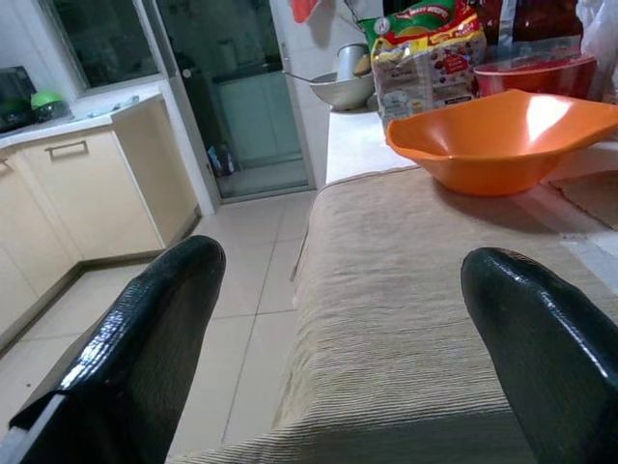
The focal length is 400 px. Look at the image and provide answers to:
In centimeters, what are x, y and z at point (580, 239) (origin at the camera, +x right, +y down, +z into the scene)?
(18.9, 0.6, 27.3)

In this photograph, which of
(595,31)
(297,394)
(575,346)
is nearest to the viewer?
(575,346)

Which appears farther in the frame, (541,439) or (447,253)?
(447,253)

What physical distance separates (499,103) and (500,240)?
0.215m

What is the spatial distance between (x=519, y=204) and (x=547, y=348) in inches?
11.78

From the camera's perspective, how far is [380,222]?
349mm

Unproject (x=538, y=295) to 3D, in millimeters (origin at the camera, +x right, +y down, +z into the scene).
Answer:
(43, 12, 74)

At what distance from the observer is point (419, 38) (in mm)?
525

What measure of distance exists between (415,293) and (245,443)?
135mm

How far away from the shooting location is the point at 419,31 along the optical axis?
0.558m

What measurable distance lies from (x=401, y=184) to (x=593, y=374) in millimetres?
369

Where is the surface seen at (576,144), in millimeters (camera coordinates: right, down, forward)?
(196, -65, 287)

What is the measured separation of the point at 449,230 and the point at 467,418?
168mm

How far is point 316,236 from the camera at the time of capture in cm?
37.0

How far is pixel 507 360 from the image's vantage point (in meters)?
0.083

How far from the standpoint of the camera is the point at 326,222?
37.7 centimetres

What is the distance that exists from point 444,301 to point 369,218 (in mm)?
133

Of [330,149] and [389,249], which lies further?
[330,149]

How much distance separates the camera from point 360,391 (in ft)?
0.646

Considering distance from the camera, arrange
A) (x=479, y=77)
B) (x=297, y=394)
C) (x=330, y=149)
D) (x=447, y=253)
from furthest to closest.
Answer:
(x=330, y=149), (x=479, y=77), (x=447, y=253), (x=297, y=394)

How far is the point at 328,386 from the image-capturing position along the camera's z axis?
20.6cm

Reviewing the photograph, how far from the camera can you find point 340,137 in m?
0.626

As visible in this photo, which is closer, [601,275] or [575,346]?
[575,346]
